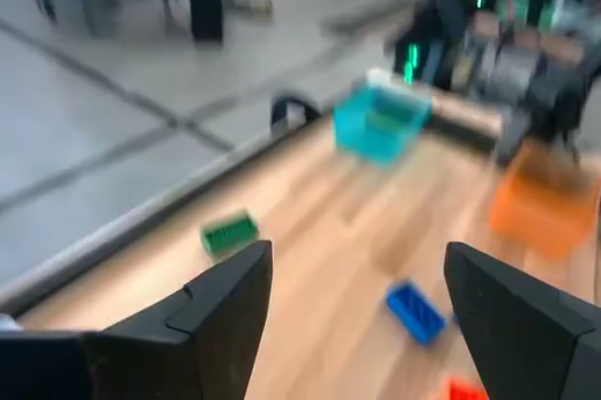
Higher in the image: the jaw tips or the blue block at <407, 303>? The jaw tips.
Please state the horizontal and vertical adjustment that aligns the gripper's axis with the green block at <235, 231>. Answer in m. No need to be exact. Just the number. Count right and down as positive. -0.13, +0.14
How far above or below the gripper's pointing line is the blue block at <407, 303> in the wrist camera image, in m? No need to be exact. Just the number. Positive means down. +0.19
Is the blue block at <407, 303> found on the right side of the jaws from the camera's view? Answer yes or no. Yes.
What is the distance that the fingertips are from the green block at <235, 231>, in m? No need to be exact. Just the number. 0.36
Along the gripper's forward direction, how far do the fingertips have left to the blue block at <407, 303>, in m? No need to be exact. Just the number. 0.25
